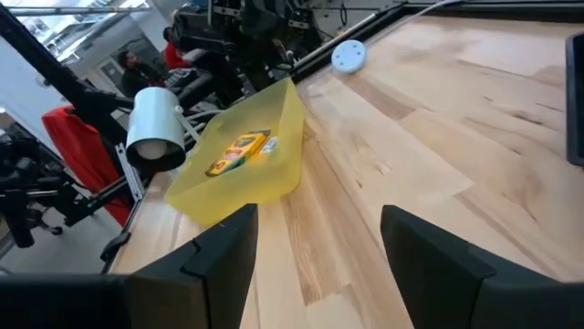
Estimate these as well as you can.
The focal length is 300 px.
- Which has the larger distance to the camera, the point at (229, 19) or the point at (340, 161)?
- the point at (229, 19)
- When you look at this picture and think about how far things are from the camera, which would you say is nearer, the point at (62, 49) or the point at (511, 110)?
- That's the point at (511, 110).
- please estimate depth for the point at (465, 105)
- That's 13.0 inches.
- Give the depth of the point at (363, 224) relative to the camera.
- 10.9 inches.
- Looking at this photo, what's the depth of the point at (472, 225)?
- I'd say 8.8 inches.
